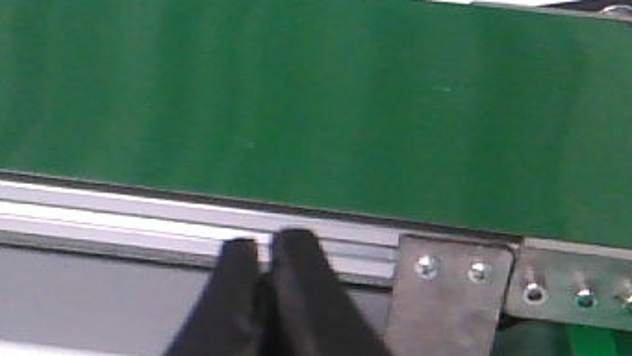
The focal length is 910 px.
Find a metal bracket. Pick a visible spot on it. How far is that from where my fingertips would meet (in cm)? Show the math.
Where the fingertips would meet: at (285, 305), depth ~ 11.7 cm
Metal bracket: at (447, 280), depth ~ 27.6 cm
Forward = object depth - fingertip depth = 27.6 - 11.7 = 15.9 cm
Right of the fingertips ~ 5.3 cm
Down from the fingertips ~ 3.6 cm
Distance = sqrt(forward**2 + right**2 + down**2) = sqrt(15.9**2 + 5.3**2 + 3.6**2) = 17.1 cm
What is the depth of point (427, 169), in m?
0.29
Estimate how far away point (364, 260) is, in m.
0.28
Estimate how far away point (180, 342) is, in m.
0.09
